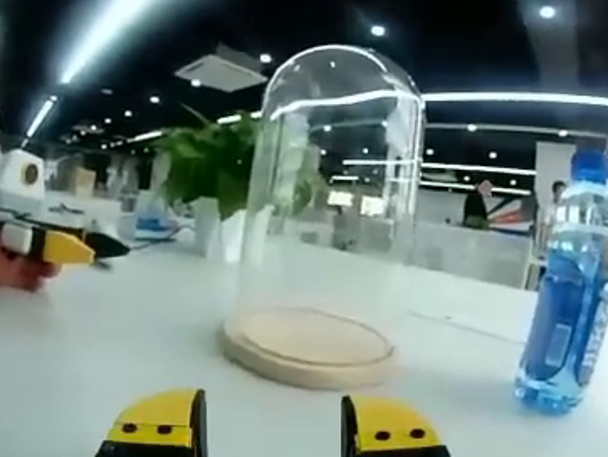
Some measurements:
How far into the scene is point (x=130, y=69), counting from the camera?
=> I'd say 412cm.
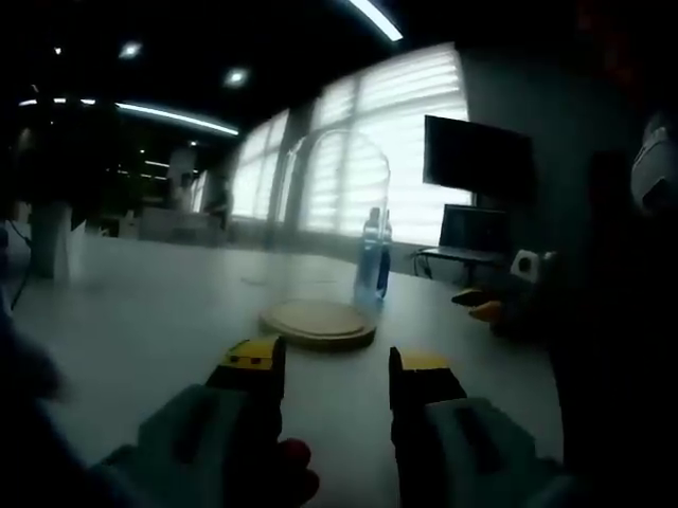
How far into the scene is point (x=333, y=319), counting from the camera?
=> I'd say 32cm.
